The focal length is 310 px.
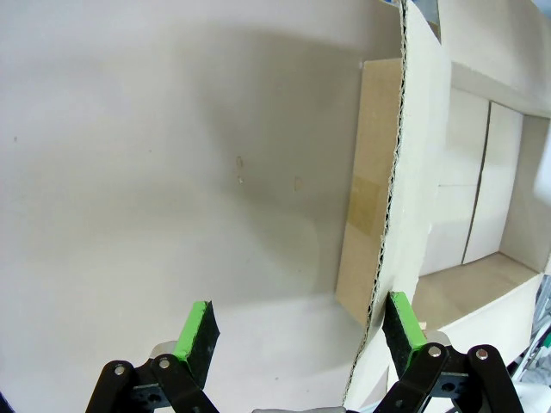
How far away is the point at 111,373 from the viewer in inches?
3.34

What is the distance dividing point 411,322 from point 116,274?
0.768 ft

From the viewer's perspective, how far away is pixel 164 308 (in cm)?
27.0

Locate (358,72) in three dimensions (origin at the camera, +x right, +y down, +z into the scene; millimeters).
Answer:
(76, -127, 261)

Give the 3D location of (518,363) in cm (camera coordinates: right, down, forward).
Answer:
(133.2, 83.5, 118.6)

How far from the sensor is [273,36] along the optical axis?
0.23m

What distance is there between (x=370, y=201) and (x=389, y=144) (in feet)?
0.18

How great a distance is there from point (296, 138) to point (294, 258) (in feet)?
0.37

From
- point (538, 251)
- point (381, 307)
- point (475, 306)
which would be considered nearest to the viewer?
point (381, 307)

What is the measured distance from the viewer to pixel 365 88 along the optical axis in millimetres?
259

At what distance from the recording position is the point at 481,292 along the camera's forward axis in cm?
32.9

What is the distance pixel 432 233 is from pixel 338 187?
16.1 cm

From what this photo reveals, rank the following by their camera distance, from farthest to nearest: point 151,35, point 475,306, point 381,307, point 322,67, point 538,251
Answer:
point 538,251
point 475,306
point 322,67
point 151,35
point 381,307

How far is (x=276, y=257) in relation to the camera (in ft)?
0.96

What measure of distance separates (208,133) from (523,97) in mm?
324

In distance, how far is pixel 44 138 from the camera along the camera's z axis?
7.49 inches

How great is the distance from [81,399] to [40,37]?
14.73 inches

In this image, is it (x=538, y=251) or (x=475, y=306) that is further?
(x=538, y=251)

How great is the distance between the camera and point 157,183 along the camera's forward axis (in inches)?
9.23

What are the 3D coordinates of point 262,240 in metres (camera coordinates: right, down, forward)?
(-0.012, 0.027, 0.282)

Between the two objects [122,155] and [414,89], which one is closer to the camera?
[414,89]

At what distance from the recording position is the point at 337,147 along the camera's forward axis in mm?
278

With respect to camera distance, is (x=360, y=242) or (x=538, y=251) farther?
(x=538, y=251)
